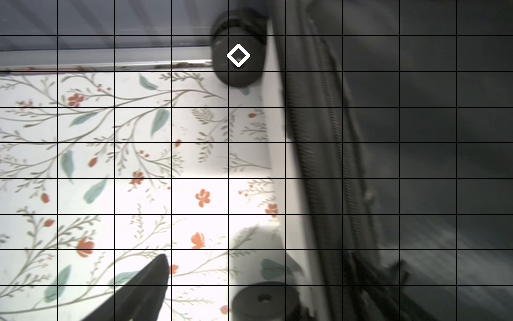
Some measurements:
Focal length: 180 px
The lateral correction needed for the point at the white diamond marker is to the left.
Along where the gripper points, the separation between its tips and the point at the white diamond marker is 144 millimeters.
